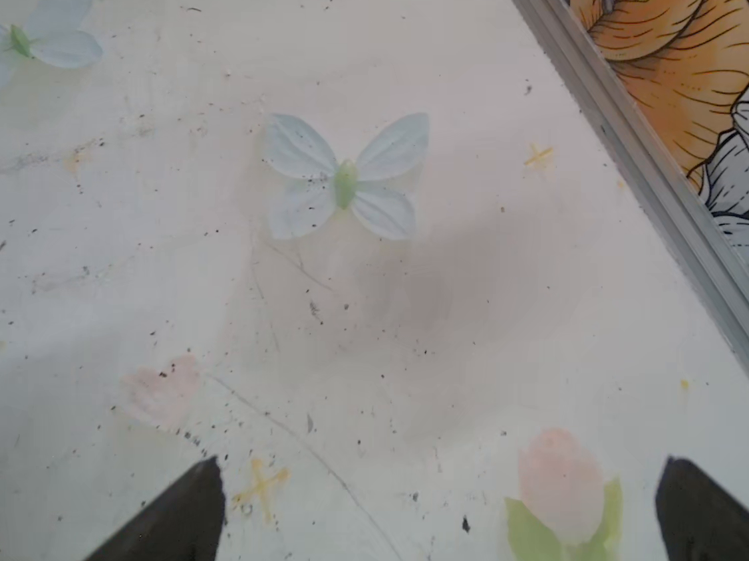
1. Is the printed butterfly at [331, 184] leftward or rightward of the gripper?
A) left
B) right
A) left
2. If the gripper moves 0.09 m in the direction it points, is it still short of the printed butterfly at [331, 184], or not?
A) Yes
B) No
A) Yes
